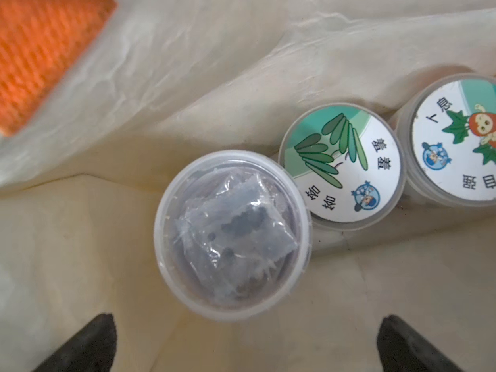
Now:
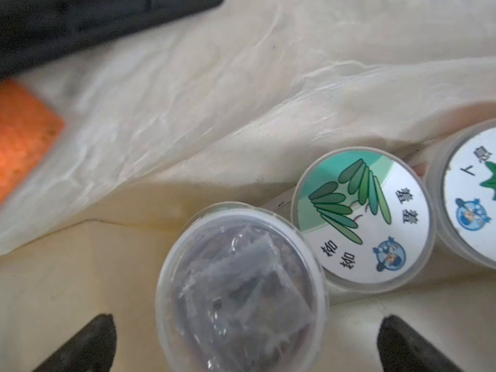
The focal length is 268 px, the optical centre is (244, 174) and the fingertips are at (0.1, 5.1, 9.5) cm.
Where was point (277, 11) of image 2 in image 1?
out of view
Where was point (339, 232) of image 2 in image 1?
[322, 178]
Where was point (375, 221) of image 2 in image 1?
[354, 167]
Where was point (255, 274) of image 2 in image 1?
[246, 209]
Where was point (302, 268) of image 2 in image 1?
[288, 205]
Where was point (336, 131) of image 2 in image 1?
[319, 93]
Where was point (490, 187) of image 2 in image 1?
[451, 133]
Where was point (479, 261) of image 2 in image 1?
[441, 197]
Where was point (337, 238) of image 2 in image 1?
[320, 183]
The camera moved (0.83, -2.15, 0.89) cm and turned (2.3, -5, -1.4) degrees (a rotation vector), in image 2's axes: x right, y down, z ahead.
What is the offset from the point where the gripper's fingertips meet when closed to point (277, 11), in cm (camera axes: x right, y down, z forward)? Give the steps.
Match in image 1: out of view, so can't triangulate
Depth ≈ 8.1 cm
Right of the camera ≈ 1.0 cm
Down from the camera ≈ -4.6 cm
From the fingertips = (right, down, depth) − fingertips = (1.0, -4.6, 8.1) − (0.1, 5.1, 9.5) = (0.9, -9.7, -1.4) cm
Is that point where the fingertips would close? no
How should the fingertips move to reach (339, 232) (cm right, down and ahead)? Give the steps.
Match in image 1: (322, 178)
Lens distortion: small, but non-square pixels can throw off triangulation
Depth ≈ 16.1 cm
Right of the camera ≈ 5.8 cm
Down from the camera ≈ 3.3 cm
From the fingertips = (right, down, depth) − fingertips = (5.8, 3.3, 16.1) − (0.1, 5.1, 9.5) = (5.7, -1.8, 6.6) cm
Is that point where the fingertips would close? no
